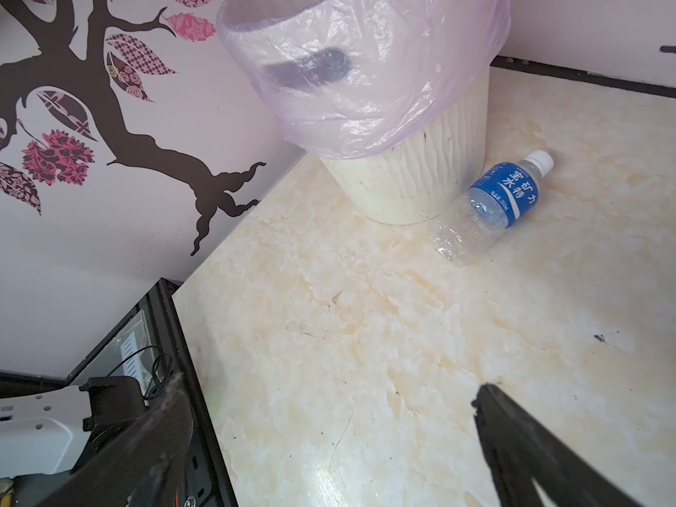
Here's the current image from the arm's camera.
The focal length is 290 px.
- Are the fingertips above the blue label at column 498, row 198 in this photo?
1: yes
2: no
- 2
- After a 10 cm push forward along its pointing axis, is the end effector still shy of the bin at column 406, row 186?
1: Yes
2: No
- 1
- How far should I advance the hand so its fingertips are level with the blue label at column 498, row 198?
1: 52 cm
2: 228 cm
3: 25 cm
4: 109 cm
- 3
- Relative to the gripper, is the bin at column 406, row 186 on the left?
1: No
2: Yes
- 1
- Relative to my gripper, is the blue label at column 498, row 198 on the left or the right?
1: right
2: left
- 1
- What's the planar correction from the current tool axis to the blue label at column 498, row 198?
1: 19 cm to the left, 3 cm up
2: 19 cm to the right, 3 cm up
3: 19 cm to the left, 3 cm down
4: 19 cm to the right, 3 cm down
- 4
